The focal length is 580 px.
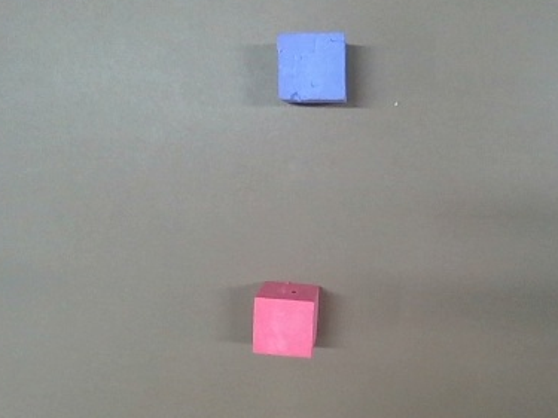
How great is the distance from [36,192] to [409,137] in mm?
400

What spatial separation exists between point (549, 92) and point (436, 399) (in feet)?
1.134

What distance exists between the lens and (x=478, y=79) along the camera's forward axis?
565 mm

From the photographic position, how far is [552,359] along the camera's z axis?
58.8 centimetres

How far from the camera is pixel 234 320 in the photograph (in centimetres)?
63.4

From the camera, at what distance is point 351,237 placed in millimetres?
604

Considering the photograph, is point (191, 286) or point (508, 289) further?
point (191, 286)

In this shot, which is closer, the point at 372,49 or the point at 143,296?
the point at 372,49

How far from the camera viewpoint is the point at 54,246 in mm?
652

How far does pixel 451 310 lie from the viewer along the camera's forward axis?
0.598 metres

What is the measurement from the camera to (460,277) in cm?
59.2

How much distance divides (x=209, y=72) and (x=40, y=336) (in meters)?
0.350

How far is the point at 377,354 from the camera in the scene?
2.021 feet

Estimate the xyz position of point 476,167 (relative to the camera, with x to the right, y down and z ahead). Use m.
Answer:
(0.202, -0.043, 0.576)

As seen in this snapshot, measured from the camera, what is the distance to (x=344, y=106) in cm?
58.8

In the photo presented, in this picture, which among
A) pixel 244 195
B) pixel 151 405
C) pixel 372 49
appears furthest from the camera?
pixel 151 405

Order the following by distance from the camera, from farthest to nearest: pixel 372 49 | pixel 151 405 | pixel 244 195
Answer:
pixel 151 405 → pixel 244 195 → pixel 372 49

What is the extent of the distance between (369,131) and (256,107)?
0.118 m

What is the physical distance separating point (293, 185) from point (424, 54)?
186 mm

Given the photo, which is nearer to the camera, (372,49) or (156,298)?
(372,49)

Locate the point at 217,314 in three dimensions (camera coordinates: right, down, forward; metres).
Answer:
(-0.066, 0.116, 0.636)

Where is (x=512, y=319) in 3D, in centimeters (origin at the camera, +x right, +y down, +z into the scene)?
(25.0, 11.8, 59.0)

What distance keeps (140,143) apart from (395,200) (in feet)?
0.889
